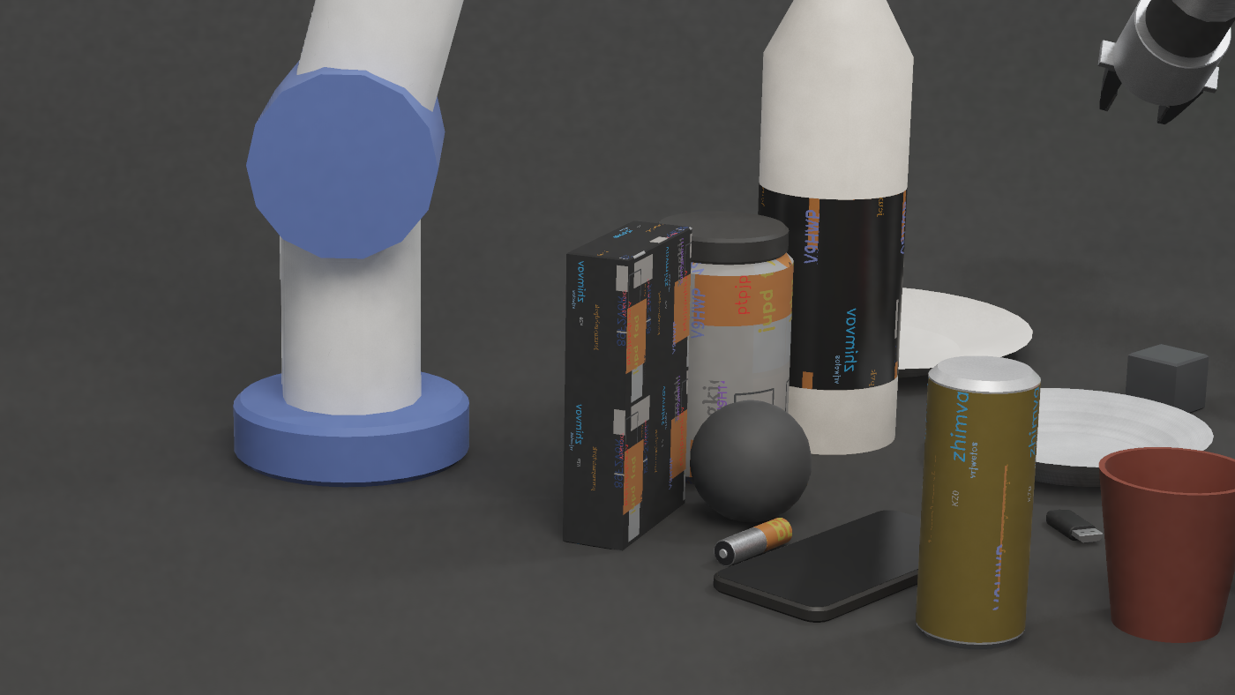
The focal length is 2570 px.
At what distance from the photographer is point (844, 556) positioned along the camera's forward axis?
4.376 feet

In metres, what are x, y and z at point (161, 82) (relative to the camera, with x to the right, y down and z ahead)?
(-0.490, -0.285, 2.767)

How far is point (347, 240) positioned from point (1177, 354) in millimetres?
546

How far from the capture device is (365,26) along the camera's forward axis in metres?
1.413

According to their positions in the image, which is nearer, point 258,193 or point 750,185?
point 258,193

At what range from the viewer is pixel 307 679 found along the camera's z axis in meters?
1.185

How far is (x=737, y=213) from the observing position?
58.81 inches

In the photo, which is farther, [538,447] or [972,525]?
[538,447]

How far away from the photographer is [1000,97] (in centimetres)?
277.2

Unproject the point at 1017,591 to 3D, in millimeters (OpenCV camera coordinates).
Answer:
(192, 117, 1232)

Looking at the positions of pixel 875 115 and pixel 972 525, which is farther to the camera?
pixel 875 115

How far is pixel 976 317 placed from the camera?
5.896 feet

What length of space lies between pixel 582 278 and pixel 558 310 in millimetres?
522

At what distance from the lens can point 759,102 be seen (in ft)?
8.898

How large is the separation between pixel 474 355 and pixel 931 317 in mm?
330

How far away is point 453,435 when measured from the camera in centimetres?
148.3

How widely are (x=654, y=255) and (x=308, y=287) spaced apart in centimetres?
22.2
